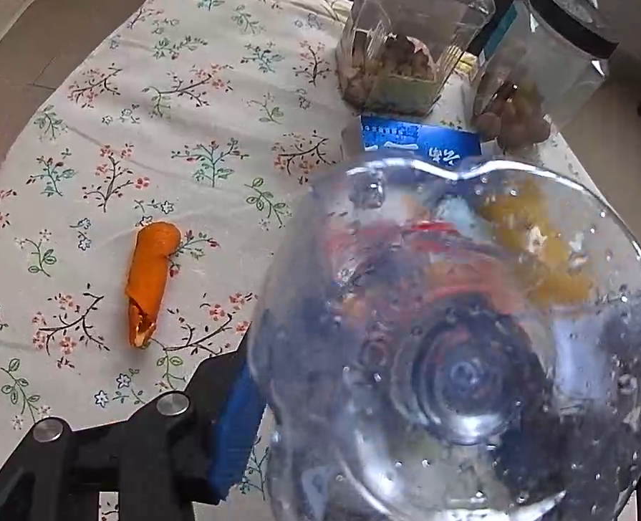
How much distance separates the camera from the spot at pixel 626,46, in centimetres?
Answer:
The spot at pixel 626,46 appears at a camera distance of 108.2 centimetres.
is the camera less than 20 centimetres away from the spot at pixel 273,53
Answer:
No
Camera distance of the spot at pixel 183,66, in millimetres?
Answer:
The depth of the spot at pixel 183,66 is 360 millimetres.
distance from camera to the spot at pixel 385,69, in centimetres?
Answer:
Looking through the camera, the spot at pixel 385,69 is about 34.8 centimetres away.
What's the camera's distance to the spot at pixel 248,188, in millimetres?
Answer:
The spot at pixel 248,188 is at a depth of 321 millimetres.
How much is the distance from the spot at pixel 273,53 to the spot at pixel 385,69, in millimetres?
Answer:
The actual distance between the spot at pixel 273,53 and the spot at pixel 385,69 is close to 113 millimetres.
